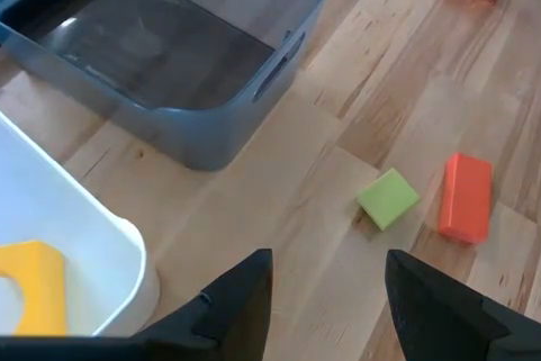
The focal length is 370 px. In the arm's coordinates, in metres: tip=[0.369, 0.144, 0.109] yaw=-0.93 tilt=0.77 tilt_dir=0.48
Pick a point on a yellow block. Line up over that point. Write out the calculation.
Yellow block: at (27, 262)
Going straight down, the gripper lands at: (290, 315)
Error right in the picture ≈ -0.140 m
Error up in the picture ≈ 0.022 m
Picture right, in the arm's axes = (cos(yaw), sin(yaw)) = (cos(-0.93), sin(-0.93)) = (0.598, -0.802)
Picture up, in the arm's axes = (-sin(yaw), cos(yaw)) = (0.802, 0.598)
Move = error right · picture right + error up · picture up = -0.140 · (0.598, -0.802) + 0.022 · (0.802, 0.598) = (-0.066, 0.125) m
Goal = tip + move = (0.369, 0.144) + (-0.066, 0.125) = (0.303, 0.269) m
Length of the move = √((-0.066)² + 0.125²) = 0.141 m
Lined up to begin with (within 0.02 m)? 0.141 ≥ 0.02, so no
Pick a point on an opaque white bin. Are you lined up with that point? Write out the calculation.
Opaque white bin: at (12, 200)
Going straight down, the gripper lands at: (290, 315)
Error right in the picture ≈ -0.171 m
Error up in the picture ≈ 0.064 m
Picture right, in the arm's axes = (cos(yaw), sin(yaw)) = (cos(-0.93), sin(-0.93)) = (0.598, -0.802)
Picture up, in the arm's axes = (-sin(yaw), cos(yaw)) = (0.802, 0.598)
Move = error right · picture right + error up · picture up = -0.171 · (0.598, -0.802) + 0.064 · (0.802, 0.598) = (-0.051, 0.175) m
Goal = tip + move = (0.369, 0.144) + (-0.051, 0.175) = (0.318, 0.319) m
Length of the move = √((-0.051)² + 0.175²) = 0.182 m
Lined up (within 0.02 m)? 0.182 ≥ 0.02, so no
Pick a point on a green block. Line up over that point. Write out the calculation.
Green block: at (390, 196)
Going straight down, the gripper lands at: (290, 315)
Error right in the picture ≈ 0.065 m
Error up in the picture ≈ 0.076 m
Picture right, in the arm's axes = (cos(yaw), sin(yaw)) = (cos(-0.93), sin(-0.93)) = (0.598, -0.802)
Picture up, in the arm's axes = (-sin(yaw), cos(yaw)) = (0.802, 0.598)
Move = error right · picture right + error up · picture up = 0.065 · (0.598, -0.802) + 0.076 · (0.802, 0.598) = (0.100, -0.007) m
Goal = tip + move = (0.369, 0.144) + (0.100, -0.007) = (0.469, 0.137) m
Length of the move = √(0.100² + (-0.007)²) = 0.100 m
Lined up to begin with (within 0.02 m)? 0.100 ≥ 0.02, so no
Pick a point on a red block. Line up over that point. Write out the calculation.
Red block: at (468, 179)
Going straight down, the gripper lands at: (290, 315)
Error right in the picture ≈ 0.128 m
Error up in the picture ≈ 0.094 m
Picture right, in the arm's axes = (cos(yaw), sin(yaw)) = (cos(-0.93), sin(-0.93)) = (0.598, -0.802)
Picture up, in the arm's axes = (-sin(yaw), cos(yaw)) = (0.802, 0.598)
Move = error right · picture right + error up · picture up = 0.128 · (0.598, -0.802) + 0.094 · (0.802, 0.598) = (0.152, -0.046) m
Goal = tip + move = (0.369, 0.144) + (0.152, -0.046) = (0.521, 0.098) m
Length of the move = √(0.152² + (-0.046)²) = 0.159 m
Lined up to begin with (within 0.02 m)? 0.159 ≥ 0.02, so no
